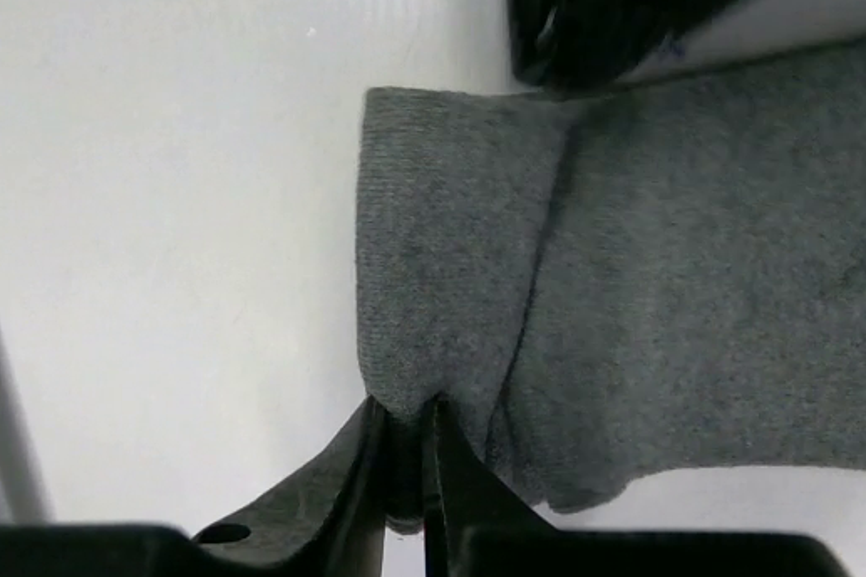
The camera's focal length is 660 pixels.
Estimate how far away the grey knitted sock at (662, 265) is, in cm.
14.5
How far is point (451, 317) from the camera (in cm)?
13.7
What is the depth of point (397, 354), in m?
0.136
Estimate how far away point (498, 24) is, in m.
0.132
